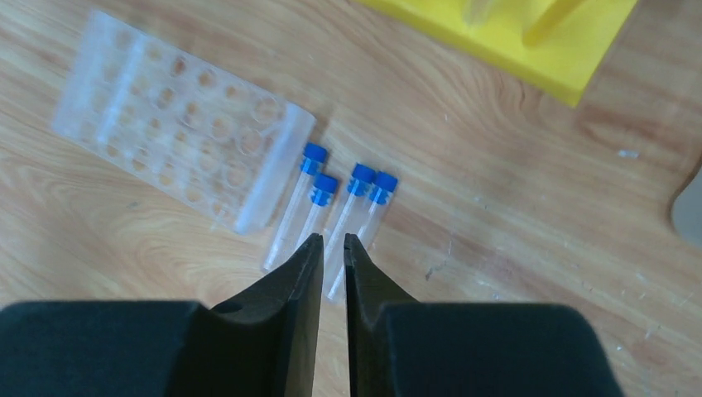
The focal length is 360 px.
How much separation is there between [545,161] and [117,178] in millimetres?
269

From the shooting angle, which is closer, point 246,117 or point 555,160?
point 555,160

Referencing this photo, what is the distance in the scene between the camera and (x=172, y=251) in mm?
235

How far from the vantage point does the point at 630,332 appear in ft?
0.625

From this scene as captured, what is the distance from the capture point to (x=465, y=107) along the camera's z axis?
200 millimetres

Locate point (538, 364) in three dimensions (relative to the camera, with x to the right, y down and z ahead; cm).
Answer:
(1.6, 1.4, 3.0)

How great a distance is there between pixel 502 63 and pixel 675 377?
19.1cm

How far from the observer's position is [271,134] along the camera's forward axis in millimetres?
217

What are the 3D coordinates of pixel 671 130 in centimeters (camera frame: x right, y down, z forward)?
(16.8, -3.4, 18.3)

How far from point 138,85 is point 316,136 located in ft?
0.400

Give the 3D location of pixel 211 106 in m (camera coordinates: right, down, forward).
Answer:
(-0.085, -0.057, 0.223)

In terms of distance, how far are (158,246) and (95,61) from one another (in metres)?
0.117

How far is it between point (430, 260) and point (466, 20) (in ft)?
0.433

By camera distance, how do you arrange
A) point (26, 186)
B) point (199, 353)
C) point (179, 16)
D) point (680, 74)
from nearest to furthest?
point (199, 353)
point (680, 74)
point (179, 16)
point (26, 186)

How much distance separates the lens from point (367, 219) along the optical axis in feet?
0.690

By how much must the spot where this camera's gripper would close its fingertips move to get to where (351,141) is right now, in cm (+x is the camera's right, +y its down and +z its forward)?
(0.8, -5.2, 6.3)

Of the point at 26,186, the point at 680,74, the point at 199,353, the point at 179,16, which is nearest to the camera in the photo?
the point at 199,353

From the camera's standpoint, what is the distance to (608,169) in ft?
0.620

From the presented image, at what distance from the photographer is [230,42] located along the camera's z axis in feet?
0.727

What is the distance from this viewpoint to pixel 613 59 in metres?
0.186

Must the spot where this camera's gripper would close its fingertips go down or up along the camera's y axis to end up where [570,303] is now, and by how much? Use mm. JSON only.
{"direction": "down", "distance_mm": 40}

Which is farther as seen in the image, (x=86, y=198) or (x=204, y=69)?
(x=86, y=198)

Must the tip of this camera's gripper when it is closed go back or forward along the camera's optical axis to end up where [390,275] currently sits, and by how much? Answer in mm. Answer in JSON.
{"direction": "forward", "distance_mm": 62}

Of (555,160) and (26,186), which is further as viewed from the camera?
(26,186)

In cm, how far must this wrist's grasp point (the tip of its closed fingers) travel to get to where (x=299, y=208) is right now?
7.1

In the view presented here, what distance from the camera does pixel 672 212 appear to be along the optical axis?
0.587ft
